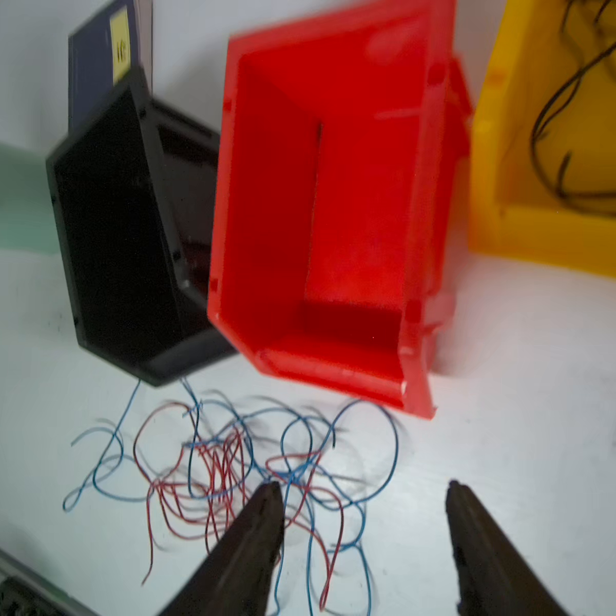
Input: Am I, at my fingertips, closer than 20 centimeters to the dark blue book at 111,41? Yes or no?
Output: no
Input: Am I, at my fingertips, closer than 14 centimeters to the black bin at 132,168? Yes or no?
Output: no
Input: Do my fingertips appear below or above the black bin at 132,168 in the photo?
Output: below
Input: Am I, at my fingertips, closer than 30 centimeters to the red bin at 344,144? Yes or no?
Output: yes
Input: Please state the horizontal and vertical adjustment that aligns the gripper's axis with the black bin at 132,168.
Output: left by 19.2 centimeters, then up by 5.5 centimeters
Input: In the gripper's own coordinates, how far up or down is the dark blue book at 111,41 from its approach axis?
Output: up by 15.3 centimeters
